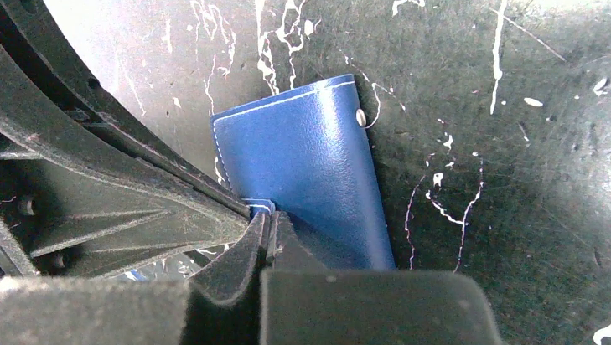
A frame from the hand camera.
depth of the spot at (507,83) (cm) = 10.6
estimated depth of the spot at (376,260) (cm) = 13.8
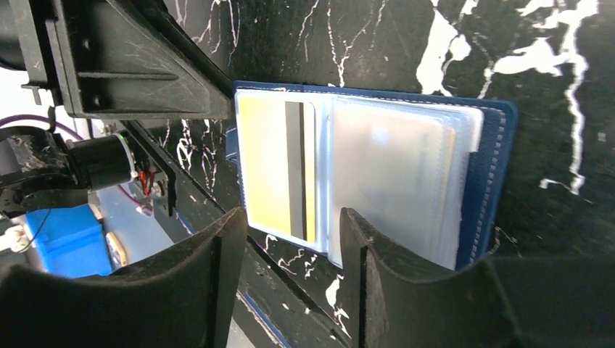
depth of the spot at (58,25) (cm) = 15.7
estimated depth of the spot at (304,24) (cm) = 16.3
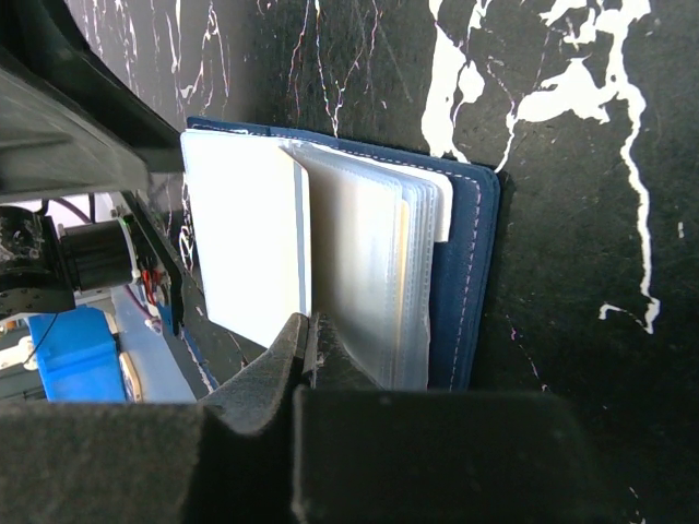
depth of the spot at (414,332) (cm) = 13.4
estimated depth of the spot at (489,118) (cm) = 10.8
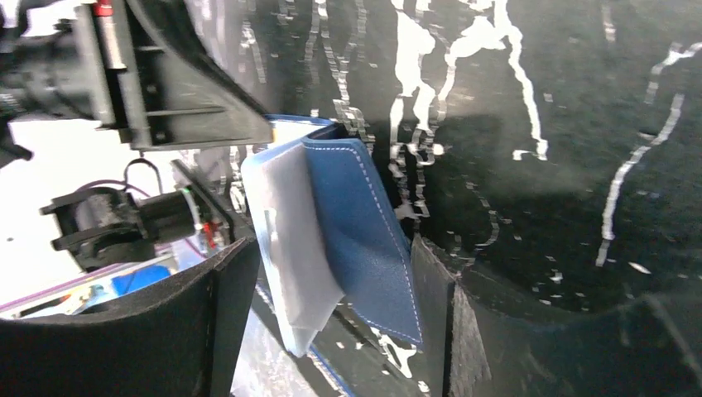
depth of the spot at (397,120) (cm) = 16.5
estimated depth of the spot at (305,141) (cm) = 17.3
